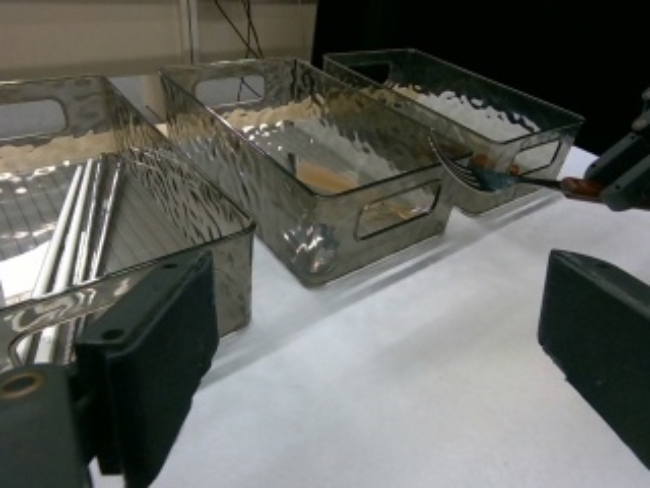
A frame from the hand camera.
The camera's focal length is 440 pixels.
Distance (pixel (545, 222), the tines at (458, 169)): 15.2 cm.
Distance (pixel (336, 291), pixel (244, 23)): 101.8 cm.
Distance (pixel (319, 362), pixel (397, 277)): 10.0 cm.
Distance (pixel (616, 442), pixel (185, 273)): 26.4 cm.
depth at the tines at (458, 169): 32.3 cm.
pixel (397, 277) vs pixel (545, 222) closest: Pixel (397, 277).
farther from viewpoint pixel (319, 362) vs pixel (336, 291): Pixel (336, 291).
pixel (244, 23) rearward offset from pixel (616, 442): 87.9 cm.
